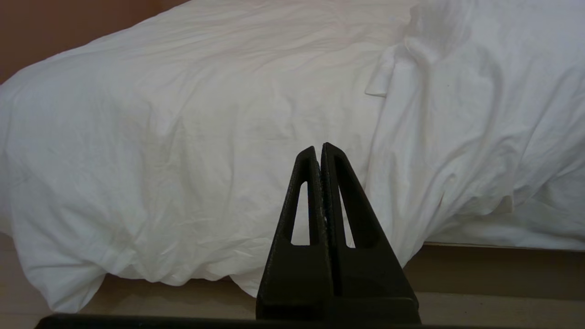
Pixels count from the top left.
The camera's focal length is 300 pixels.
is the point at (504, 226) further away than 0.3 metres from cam Yep
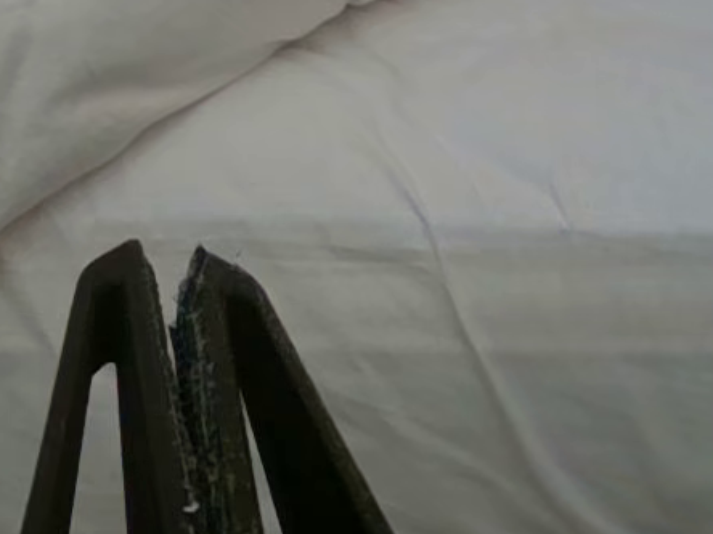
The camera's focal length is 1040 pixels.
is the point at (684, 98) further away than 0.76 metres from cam Nope
